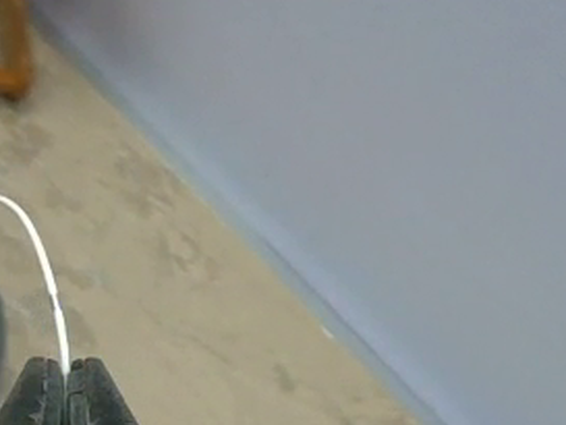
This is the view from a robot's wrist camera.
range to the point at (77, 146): 28.7 inches.
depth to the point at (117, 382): 23.7 inches.
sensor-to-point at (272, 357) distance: 27.1 inches.
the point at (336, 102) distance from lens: 27.8 inches.
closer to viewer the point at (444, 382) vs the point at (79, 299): The point at (79, 299).
